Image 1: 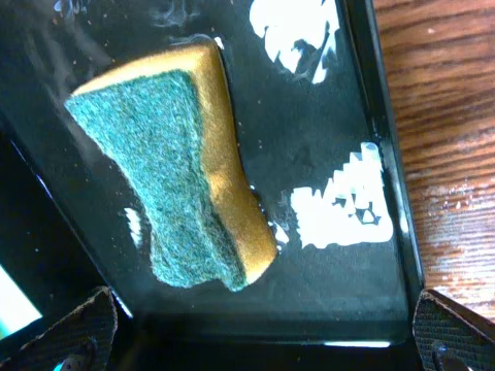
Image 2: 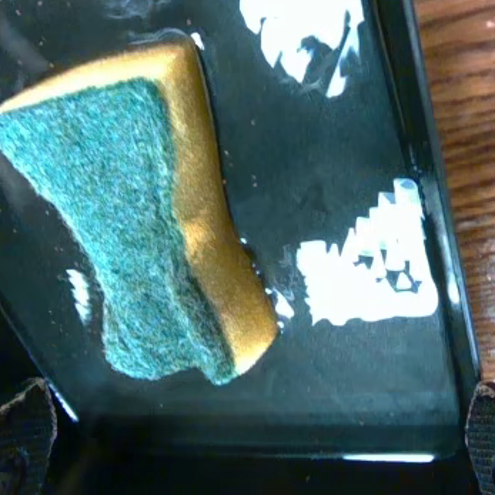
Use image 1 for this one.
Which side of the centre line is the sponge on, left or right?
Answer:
left
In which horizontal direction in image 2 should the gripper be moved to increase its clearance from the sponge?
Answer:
right
